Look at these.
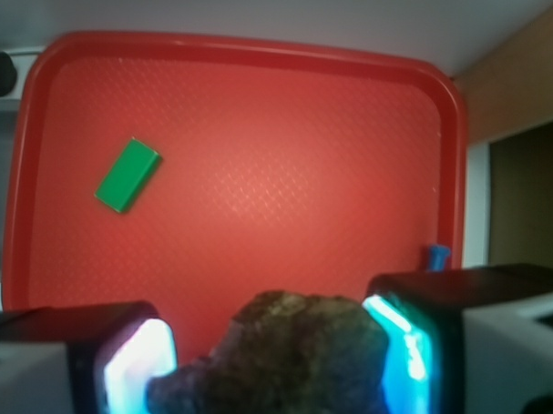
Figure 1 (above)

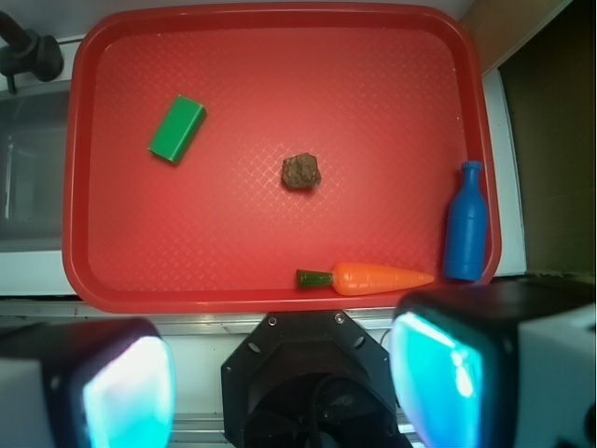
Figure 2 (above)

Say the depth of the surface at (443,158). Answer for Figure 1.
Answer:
28.8 centimeters
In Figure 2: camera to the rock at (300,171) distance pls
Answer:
28.6 centimeters
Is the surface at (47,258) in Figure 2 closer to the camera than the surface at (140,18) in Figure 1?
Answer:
no
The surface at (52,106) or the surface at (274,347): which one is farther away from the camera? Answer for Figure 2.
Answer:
the surface at (52,106)
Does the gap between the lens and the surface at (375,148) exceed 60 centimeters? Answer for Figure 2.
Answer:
no
